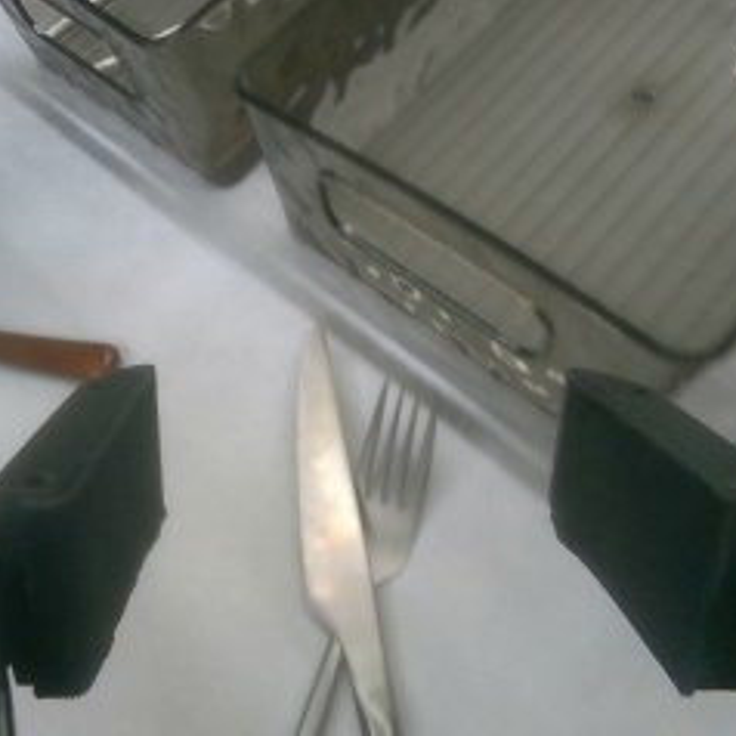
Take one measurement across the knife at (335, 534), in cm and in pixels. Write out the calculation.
True size ≈ 2.0 cm
Edges: (301, 540), (362, 530)
Size in the image = √((362 − 301)² + (540 − 530)²) = 62 px
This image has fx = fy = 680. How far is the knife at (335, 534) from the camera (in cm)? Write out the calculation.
Depth = focal length × true size / size in the image = 680 × 2.0 / 62 = 21.9 cm
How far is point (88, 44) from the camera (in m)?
0.300
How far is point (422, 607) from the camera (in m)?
0.205
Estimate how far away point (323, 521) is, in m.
0.215
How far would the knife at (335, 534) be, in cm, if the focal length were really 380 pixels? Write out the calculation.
Depth = focal length × true size / size in the image = 380 × 2.0 / 62 = 12.3 cm
